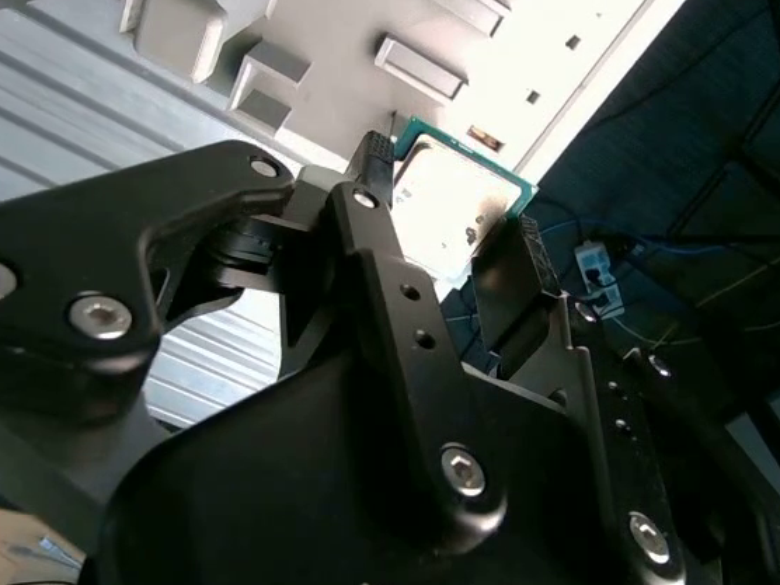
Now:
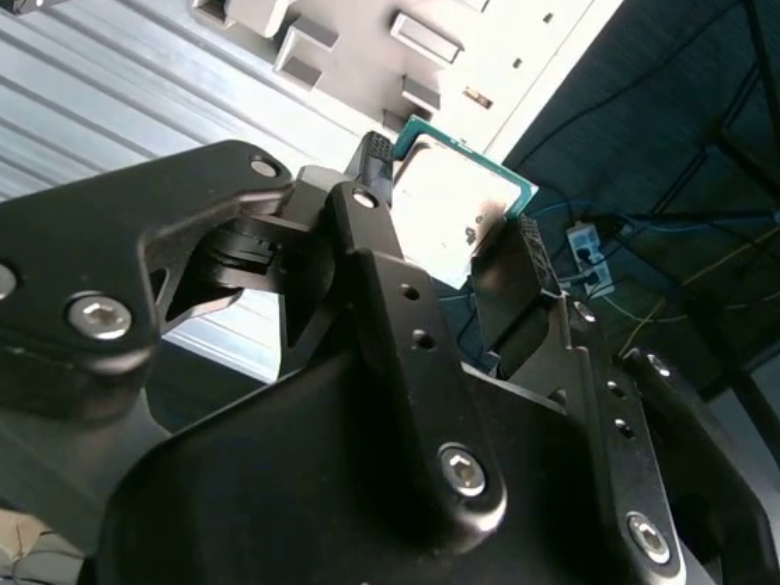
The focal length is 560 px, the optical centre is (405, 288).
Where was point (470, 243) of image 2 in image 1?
moved
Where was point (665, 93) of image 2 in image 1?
[682, 106]
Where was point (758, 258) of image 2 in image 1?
[777, 280]
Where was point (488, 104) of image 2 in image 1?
[497, 145]
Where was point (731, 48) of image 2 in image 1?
[754, 58]
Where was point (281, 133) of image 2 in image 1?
hidden
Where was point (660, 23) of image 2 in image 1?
[677, 31]
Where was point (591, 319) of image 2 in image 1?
on the gripper
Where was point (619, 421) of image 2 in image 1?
on the gripper
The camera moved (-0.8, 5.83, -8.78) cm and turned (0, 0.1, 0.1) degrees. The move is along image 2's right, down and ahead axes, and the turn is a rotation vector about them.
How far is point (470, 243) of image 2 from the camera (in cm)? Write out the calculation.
In image 1: it moved, so can't triangulate
Depth by eye ≈ 15.6 cm
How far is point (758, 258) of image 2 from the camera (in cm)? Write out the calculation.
In image 1: (777, 280)
Lens distortion: small
Corrected for the turn = (777, 280) rotated by (0, -0.1, -0.1) degrees = (776, 279)
Disparity in y = 279 - 258 = 21 px
Pixels from centre = 279 - 288 = -9 px
Depth = (focal length * move down - pixels from centre * move ahead) / disparity = (560 * 5.83 - (-9) * (-8.78)) / 21 = (3264.8 - 79.02) / 21 = 3185.78 / 21 = 151.7 cm
